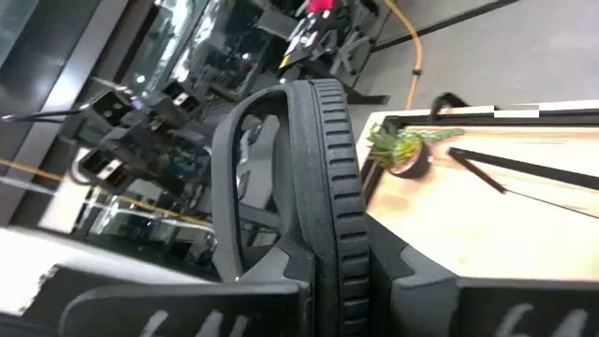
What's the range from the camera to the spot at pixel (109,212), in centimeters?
around 337.5 centimeters
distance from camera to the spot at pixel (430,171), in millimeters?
around 656 millimeters
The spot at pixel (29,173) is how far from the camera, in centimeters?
around 292.3 centimeters
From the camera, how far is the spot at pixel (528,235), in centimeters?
around 42.7 centimeters
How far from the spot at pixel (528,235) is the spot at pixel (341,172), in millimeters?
around 475 millimeters
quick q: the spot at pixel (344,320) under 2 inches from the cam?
no
